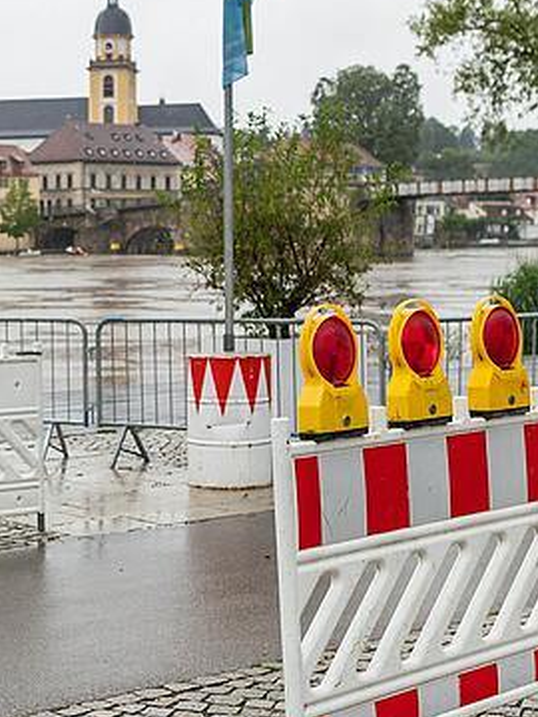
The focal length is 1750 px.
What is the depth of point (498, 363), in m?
5.520
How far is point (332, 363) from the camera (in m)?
4.930
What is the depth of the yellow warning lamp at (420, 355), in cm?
520.7
